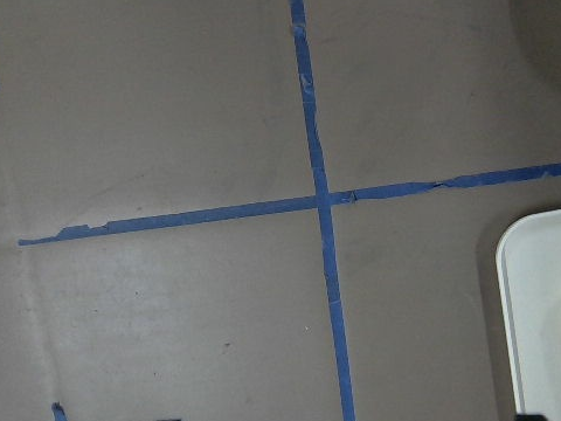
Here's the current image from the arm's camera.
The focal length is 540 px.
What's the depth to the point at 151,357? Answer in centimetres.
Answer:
About 45.9 centimetres.
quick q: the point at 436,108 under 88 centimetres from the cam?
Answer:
Yes.
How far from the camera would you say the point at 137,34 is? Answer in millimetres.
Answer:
About 425 millimetres.
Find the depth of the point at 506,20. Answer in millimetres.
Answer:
About 407 millimetres.
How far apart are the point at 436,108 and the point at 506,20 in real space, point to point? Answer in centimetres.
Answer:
About 8.2 centimetres.
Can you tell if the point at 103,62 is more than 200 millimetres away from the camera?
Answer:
Yes.
